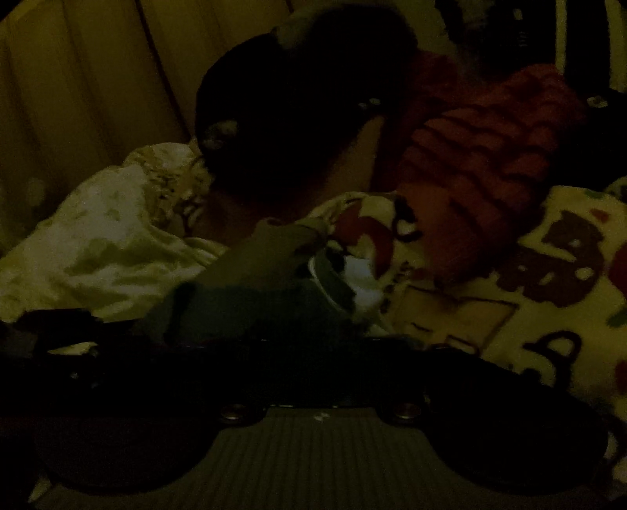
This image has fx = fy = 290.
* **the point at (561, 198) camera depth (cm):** 12.7
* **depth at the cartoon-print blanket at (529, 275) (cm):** 12.9
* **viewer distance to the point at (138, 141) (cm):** 116.0
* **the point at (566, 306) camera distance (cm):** 10.3
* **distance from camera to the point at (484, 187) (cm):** 16.3
